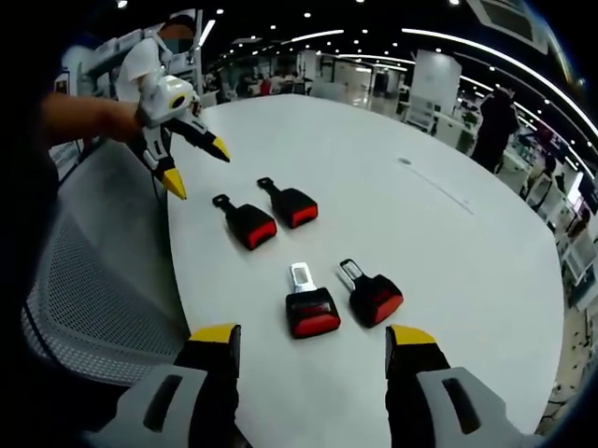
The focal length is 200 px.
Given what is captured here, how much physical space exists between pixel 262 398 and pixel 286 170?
1.370 feet

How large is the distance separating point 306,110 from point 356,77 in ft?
15.92

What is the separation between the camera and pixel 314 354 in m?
0.17

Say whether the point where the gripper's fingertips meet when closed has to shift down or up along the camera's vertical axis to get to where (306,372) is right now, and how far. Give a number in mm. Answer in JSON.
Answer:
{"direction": "down", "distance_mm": 78}

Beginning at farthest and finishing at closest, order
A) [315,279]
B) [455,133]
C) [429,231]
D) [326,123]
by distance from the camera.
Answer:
[455,133] → [326,123] → [429,231] → [315,279]

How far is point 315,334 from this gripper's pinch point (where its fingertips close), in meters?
0.07

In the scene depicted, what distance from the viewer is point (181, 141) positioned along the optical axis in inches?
25.40

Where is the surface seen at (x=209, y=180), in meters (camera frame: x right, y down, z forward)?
(-0.214, -0.114, 0.401)

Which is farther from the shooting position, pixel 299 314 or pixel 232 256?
pixel 232 256

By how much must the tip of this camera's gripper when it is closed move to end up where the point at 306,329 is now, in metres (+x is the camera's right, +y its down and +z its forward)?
(-0.003, 0.034, 0.052)

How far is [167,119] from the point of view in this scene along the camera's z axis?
21.5cm

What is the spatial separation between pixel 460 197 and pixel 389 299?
419 mm

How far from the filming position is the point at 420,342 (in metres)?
0.07

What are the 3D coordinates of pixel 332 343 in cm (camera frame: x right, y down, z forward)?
(2.8, 11.7, 18.4)

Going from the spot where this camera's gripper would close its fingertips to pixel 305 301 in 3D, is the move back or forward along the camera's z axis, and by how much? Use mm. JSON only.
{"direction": "forward", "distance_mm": 65}

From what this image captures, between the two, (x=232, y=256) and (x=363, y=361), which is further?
(x=232, y=256)

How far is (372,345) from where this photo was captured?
0.18 metres

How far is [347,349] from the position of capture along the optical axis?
7.02 inches

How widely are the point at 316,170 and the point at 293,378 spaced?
1.308 feet

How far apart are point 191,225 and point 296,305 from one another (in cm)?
23.1

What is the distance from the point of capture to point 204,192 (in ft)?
1.20

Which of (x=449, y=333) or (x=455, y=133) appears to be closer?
(x=449, y=333)

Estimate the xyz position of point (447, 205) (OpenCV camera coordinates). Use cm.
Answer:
(32.7, -5.9, 37.1)

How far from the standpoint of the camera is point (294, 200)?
30.3 centimetres

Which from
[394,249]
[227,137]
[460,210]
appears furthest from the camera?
[227,137]

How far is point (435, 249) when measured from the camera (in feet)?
0.91

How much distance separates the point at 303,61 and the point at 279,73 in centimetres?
72.7
